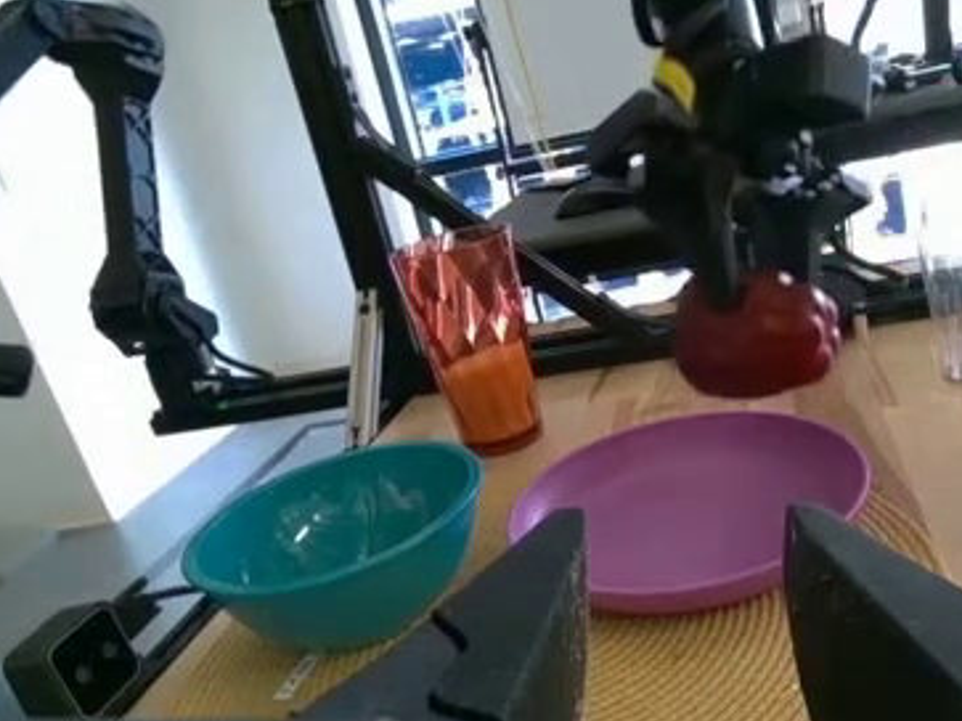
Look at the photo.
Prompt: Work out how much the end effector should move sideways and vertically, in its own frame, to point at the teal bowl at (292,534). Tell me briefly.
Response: Move the gripper 18.9cm left and 18.7cm down.

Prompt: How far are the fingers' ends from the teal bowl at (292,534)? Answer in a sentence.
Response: The gap between the jaw tips and the teal bowl is about 42.4cm.

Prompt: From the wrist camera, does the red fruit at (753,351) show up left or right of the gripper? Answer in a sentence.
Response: To grasp the red fruit at (753,351), the jaws have to slide right.

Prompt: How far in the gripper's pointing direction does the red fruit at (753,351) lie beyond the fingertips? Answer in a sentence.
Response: The remaining forward travel before the fingers are even with the red fruit at (753,351) is 31.3cm.

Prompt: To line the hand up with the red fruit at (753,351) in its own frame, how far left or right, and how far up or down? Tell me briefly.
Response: Go 6.1cm right and 7.3cm down.

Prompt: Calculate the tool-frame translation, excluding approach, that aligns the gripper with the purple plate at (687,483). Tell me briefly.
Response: It's 3.6cm right and 17.4cm down.

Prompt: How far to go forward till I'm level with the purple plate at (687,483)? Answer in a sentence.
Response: For the fingertips to be even with the purple plate, the arm must advance 37.0cm.

